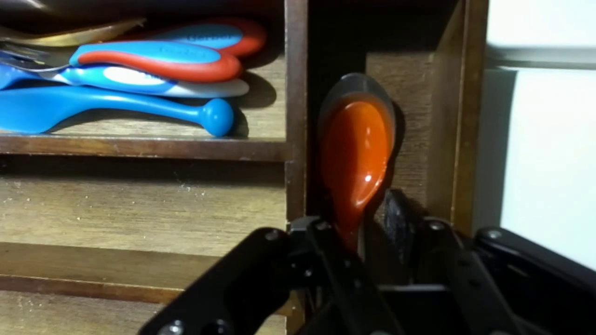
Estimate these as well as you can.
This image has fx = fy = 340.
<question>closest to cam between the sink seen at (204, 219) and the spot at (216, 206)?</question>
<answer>This photo doesn't show any sink.</answer>
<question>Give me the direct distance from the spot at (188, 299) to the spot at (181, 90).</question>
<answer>12.0 cm</answer>
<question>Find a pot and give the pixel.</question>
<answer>There isn't a pot in this view.</answer>
